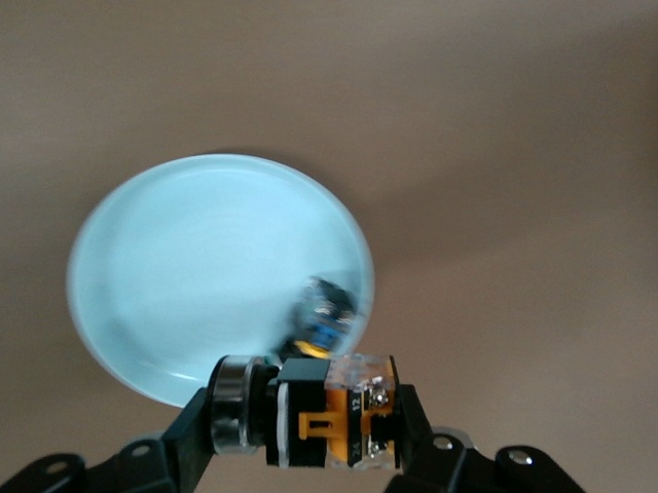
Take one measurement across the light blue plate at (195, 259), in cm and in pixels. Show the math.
Real size: about 18.7 cm
Opposite edges: (73, 318), (356, 224)
Size in pixels = sqrt((356 - 73)^2 + (318 - 224)^2) = 298 px
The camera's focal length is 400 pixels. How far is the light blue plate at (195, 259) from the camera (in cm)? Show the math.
Distance from the camera = focal length * real size / size in pixels = 400 * 18.7 / 298 = 25.1 cm
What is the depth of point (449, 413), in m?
0.36
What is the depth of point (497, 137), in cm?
27.4
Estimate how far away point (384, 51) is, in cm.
24.1
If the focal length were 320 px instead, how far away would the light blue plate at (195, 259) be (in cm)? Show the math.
Distance from the camera = focal length * real size / size in pixels = 320 * 18.7 / 298 = 20.1 cm
